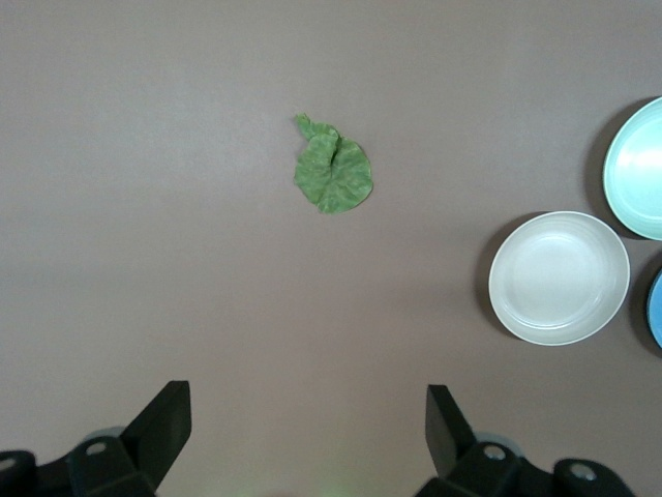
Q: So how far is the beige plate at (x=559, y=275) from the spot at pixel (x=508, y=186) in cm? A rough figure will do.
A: 15 cm
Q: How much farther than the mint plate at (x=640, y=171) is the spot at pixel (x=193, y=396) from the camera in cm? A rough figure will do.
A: 10 cm
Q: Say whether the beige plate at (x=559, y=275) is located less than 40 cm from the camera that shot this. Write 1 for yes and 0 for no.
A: 0
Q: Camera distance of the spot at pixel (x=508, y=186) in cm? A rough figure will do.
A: 57 cm
